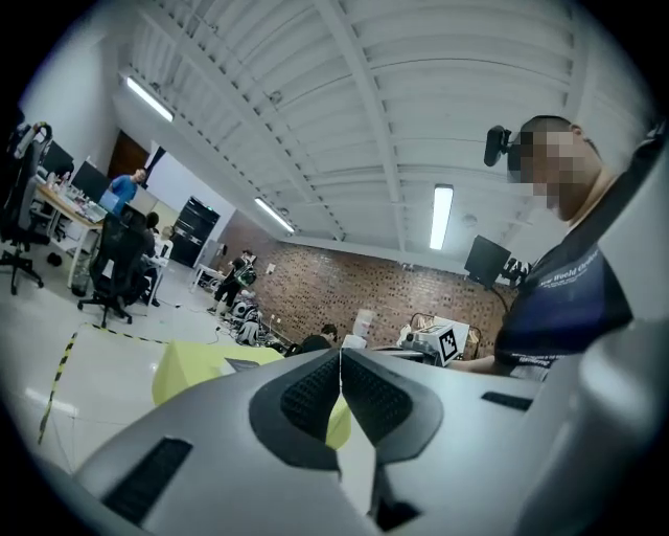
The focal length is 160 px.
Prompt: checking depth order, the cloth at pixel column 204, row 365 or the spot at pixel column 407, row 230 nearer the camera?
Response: cloth at pixel column 204, row 365

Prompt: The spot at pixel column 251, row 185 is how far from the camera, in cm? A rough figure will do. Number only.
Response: 310

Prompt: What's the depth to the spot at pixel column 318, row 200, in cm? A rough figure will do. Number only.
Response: 284

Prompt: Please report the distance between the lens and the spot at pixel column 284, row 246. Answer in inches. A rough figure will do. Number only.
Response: 181

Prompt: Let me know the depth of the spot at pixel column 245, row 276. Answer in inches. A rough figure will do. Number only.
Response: 107

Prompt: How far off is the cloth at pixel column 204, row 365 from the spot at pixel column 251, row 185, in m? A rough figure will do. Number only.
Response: 3.81

